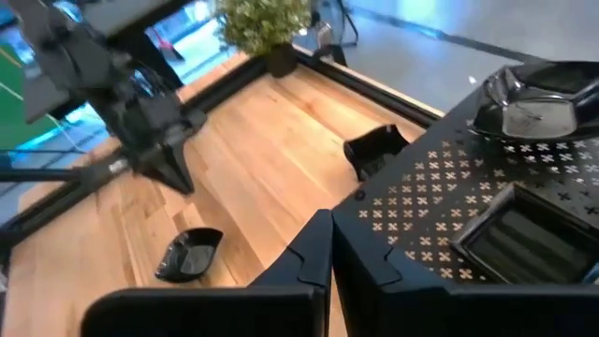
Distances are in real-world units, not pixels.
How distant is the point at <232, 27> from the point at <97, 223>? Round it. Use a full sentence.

A straight line from the point at <97, 223> to the point at <232, 27> would be 46 centimetres long.

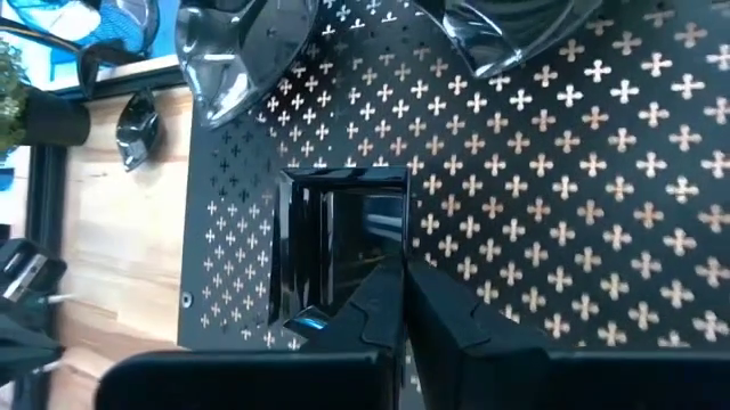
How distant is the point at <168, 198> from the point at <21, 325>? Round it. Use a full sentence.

A straight line from the point at <21, 325> to the point at <168, 198> would be 19 centimetres long.

